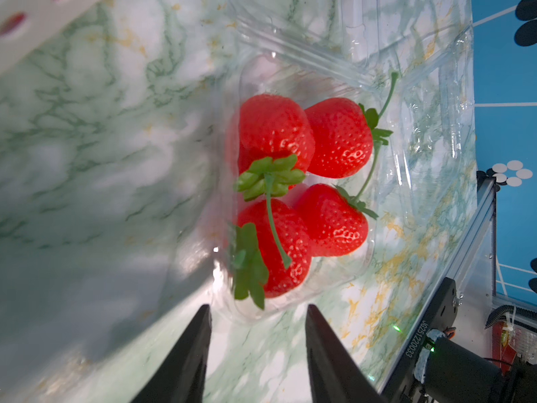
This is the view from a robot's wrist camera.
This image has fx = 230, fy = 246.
how far left or right do the fingers have to go to be in line with the strawberry at pixel x=336, y=223
I need it in cm. Reply in plain English.
=> Roughly 4.3 centimeters right for the strawberry at pixel x=336, y=223.
how far do I still have to push forward to be even with the strawberry at pixel x=336, y=223
I need it in cm. Reply in plain English.
=> Around 3.4 centimeters to go.
